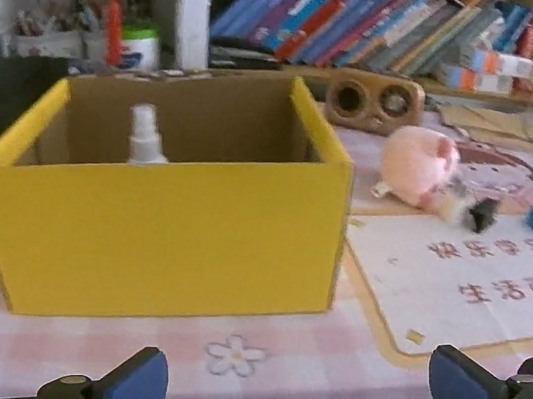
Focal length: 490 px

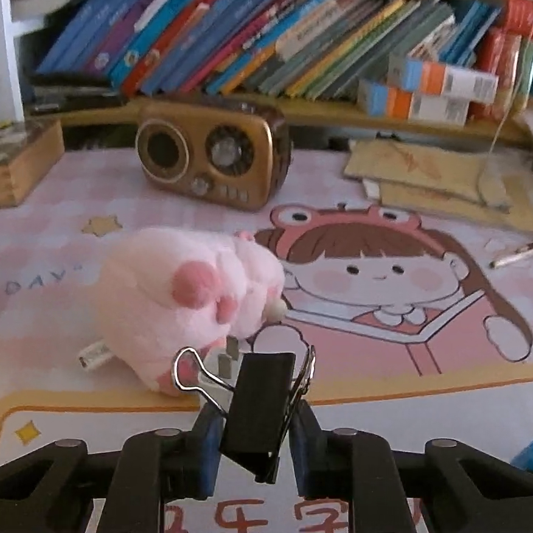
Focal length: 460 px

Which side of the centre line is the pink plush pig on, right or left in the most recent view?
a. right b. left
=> b
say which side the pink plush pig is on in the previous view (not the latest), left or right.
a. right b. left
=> a
